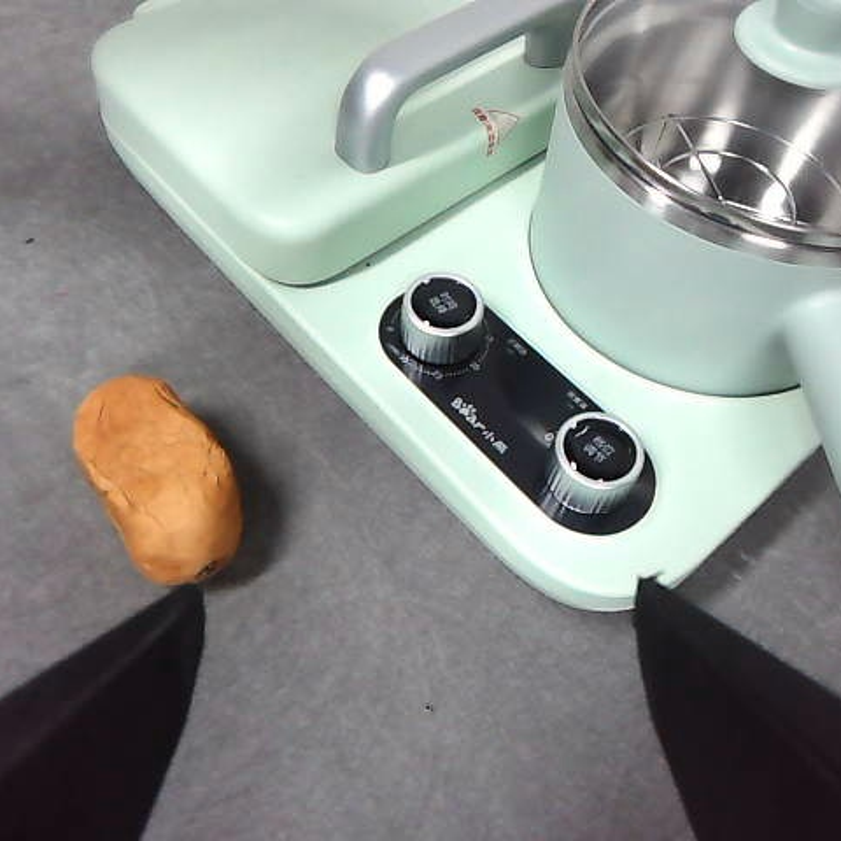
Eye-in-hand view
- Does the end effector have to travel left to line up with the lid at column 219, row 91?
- Yes.
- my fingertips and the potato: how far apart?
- The separation between the fingertips and the potato measures 0.207 metres.
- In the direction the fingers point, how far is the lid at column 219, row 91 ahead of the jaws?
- The along-axis distance from the fingertips to the lid at column 219, row 91 works out to 0.276 metres.
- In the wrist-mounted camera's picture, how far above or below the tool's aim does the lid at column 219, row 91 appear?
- In end-effector coordinates, the vertical delta from the gripper's pointing axis to the lid at column 219, row 91 is 0.080 metres up.
